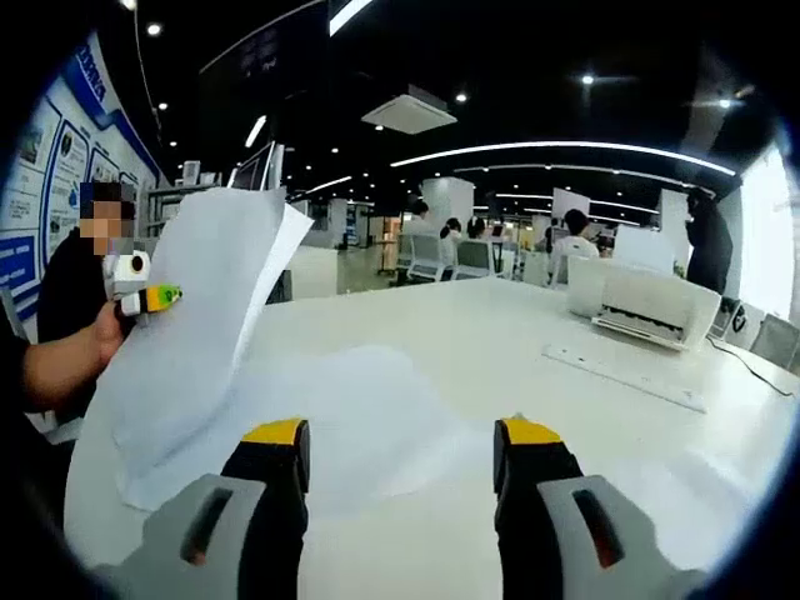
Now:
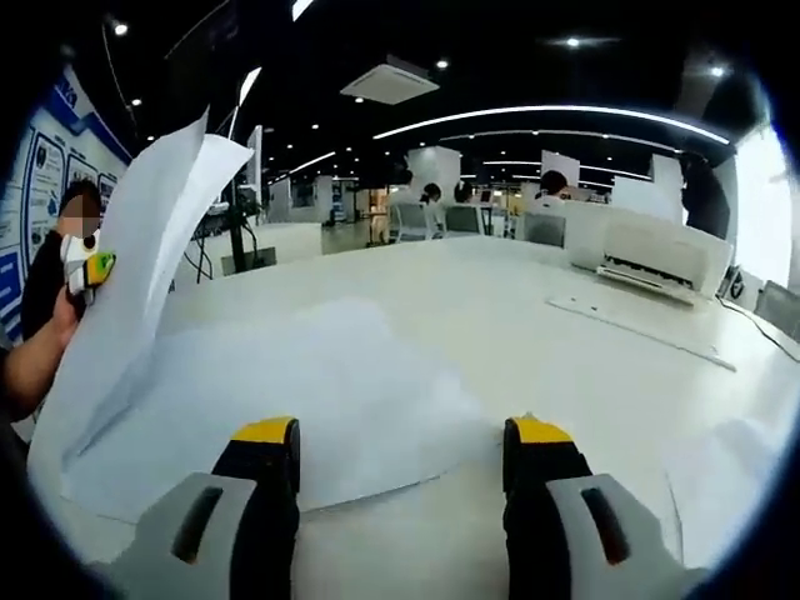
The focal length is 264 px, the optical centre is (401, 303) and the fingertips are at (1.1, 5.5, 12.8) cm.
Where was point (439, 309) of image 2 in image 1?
[452, 357]
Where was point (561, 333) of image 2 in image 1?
[550, 381]
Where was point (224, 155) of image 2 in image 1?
[296, 225]
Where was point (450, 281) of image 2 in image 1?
[462, 330]
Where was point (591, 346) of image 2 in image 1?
[573, 393]
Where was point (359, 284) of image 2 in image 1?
[384, 328]
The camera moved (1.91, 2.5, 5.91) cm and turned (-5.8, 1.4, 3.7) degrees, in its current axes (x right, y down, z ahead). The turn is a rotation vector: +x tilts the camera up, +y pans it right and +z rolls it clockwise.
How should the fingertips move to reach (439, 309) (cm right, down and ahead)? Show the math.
Match in image 1: (452, 357)
Lens distortion: too large to triangulate
Depth ≈ 27.0 cm
Right of the camera = (x − centre x) × depth ÷ focal length = (439 − 401) × 27.0 ÷ 264 = 3.9 cm
Down from the camera = (y − centre y) × depth ÷ focal length = (309 − 303) × 27.0 ÷ 264 = 0.6 cm
Offset = (right, down, depth) − fingertips = (3.9, 0.6, 27.0) − (1.1, 5.5, 12.8) = (2.8, -4.9, 14.2) cm
Would closing now pinch that exact spot? no
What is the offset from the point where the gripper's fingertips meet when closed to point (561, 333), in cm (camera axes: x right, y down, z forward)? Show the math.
Match in image 1: (550, 381)
Lens distortion: too large to triangulate
Depth ≈ 21.1 cm
Right of the camera ≈ 14.9 cm
Down from the camera ≈ 2.7 cm
Offset = (right, down, depth) − fingertips = (14.9, 2.7, 21.1) − (1.1, 5.5, 12.8) = (13.8, -2.8, 8.3) cm
Would closing now pinch that exact spot? no
